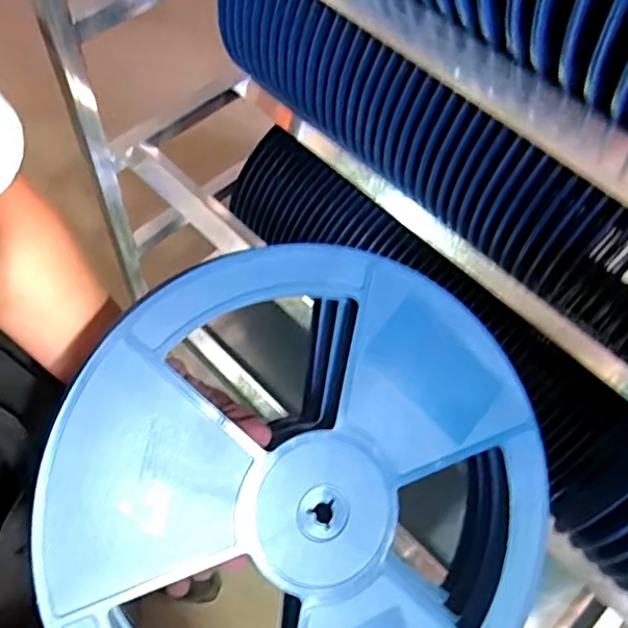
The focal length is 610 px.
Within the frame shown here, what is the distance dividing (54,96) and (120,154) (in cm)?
14.6

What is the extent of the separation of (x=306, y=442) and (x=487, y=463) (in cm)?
14.0

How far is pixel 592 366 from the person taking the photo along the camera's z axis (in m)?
0.757

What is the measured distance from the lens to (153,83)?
1.599 metres

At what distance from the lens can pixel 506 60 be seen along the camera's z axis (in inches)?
15.16

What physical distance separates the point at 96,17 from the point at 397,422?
0.588 metres

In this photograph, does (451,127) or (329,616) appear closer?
(329,616)

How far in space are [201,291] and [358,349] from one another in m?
0.112

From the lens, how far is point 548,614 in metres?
1.017

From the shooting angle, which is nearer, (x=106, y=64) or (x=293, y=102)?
(x=293, y=102)

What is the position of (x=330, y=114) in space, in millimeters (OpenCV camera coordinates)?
(20, -268, 846)

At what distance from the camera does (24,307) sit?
0.366 metres

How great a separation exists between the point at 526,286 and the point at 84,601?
0.635 m

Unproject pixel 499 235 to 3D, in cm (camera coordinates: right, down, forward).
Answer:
(22.1, -9.1, 75.7)

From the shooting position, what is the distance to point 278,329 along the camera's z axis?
132.0cm

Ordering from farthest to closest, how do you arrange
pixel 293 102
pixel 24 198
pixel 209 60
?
pixel 209 60 → pixel 293 102 → pixel 24 198

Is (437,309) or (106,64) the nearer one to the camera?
(437,309)

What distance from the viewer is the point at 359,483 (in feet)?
1.235

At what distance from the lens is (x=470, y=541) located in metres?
0.422

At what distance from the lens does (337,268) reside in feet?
1.279

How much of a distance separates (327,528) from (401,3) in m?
0.333

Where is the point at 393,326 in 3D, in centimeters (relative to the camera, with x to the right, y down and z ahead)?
(5.2, 1.0, 40.7)

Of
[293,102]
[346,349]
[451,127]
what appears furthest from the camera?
[293,102]
